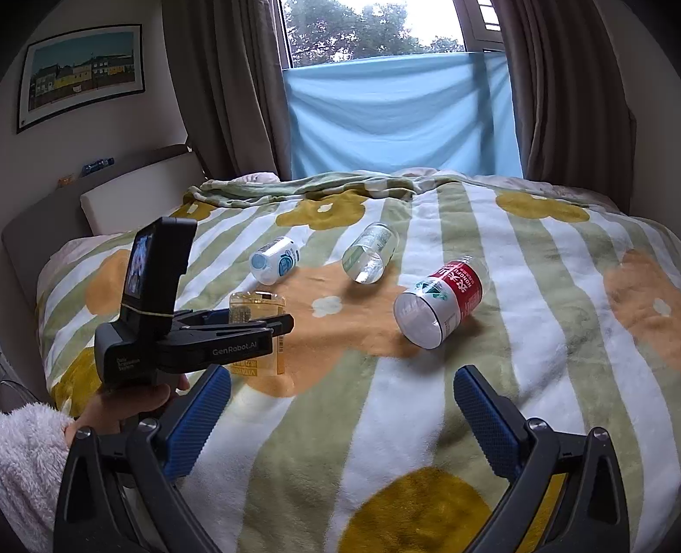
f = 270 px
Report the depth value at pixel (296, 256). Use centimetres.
~46.0cm
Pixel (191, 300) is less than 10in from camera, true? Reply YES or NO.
NO
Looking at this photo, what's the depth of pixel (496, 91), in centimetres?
~81.2cm
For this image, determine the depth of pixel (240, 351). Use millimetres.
~168mm
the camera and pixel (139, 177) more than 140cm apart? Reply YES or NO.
NO
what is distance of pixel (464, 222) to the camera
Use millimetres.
~482mm
